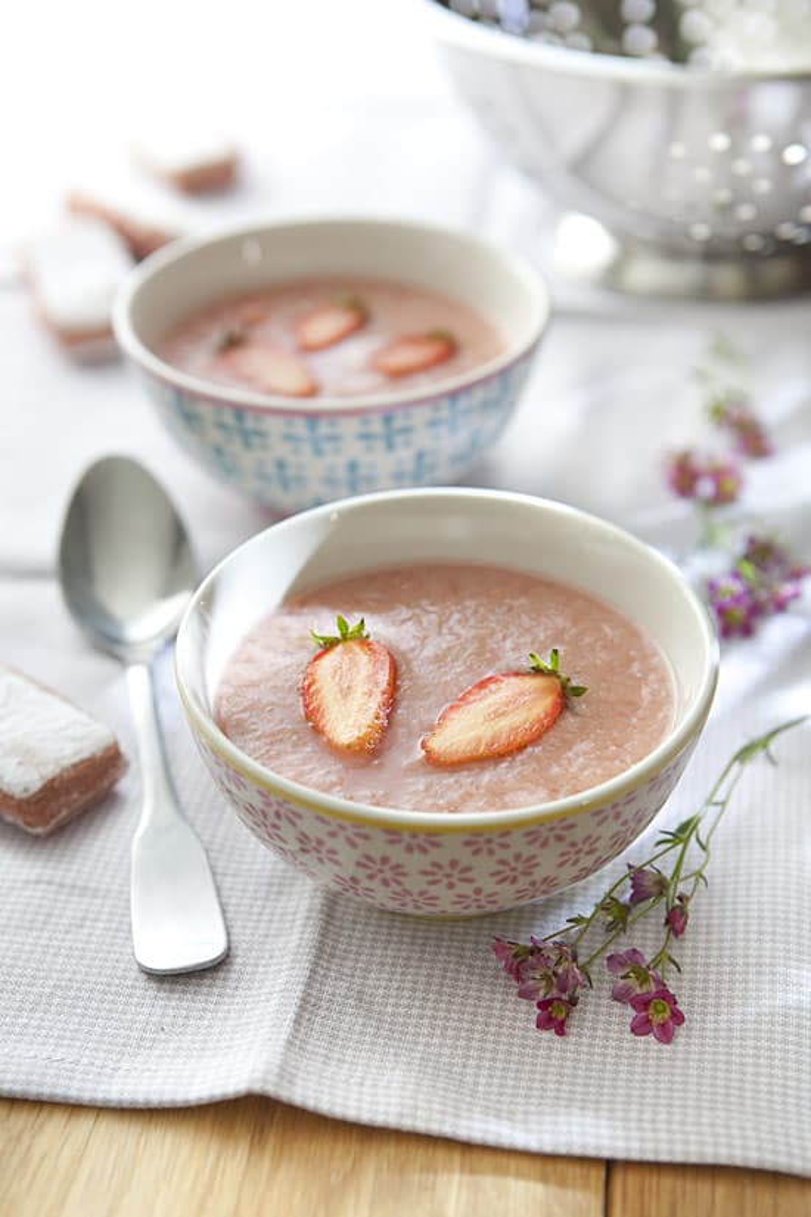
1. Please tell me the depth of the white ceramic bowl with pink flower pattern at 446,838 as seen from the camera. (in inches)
18.5 in
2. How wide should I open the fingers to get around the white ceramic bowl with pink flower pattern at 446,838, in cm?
11.7 cm
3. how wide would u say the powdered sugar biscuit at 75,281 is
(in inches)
1.3 in
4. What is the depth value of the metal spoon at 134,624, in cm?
60.3 cm
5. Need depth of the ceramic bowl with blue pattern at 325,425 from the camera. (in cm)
61.3 cm
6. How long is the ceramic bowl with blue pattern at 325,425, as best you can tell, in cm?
11.1 cm
